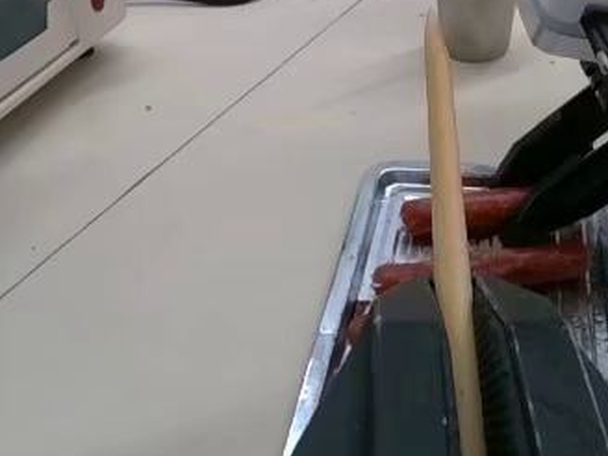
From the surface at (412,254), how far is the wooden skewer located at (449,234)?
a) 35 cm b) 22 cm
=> b)
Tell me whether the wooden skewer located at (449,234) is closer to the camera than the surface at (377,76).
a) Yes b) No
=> a)
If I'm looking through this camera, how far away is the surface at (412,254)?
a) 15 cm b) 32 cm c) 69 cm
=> b)
